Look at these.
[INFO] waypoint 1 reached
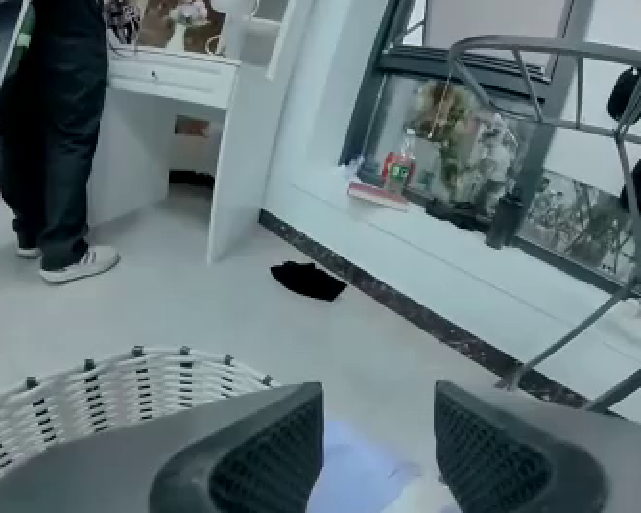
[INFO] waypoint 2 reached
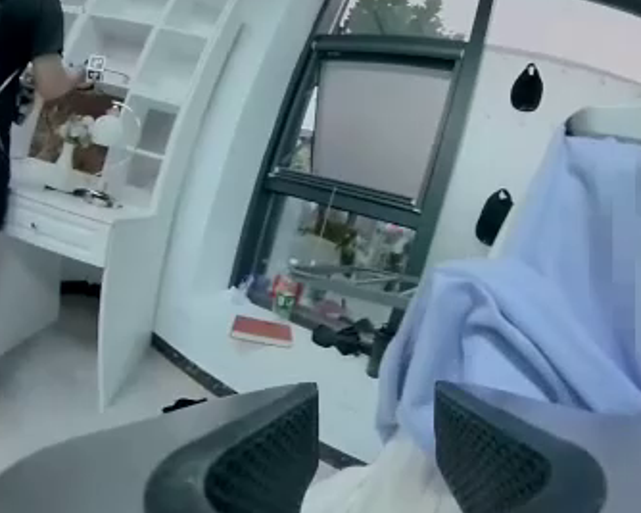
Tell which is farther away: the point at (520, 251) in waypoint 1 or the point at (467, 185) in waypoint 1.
Looks like the point at (467, 185) in waypoint 1.
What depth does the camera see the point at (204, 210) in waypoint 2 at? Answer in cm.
139.0 cm.
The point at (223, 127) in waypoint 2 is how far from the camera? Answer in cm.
I'd say 136.5 cm.
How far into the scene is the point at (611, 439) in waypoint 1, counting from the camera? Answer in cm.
Somewhere near 4.6 cm.
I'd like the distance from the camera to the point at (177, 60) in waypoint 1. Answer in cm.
Depth: 86.0 cm.
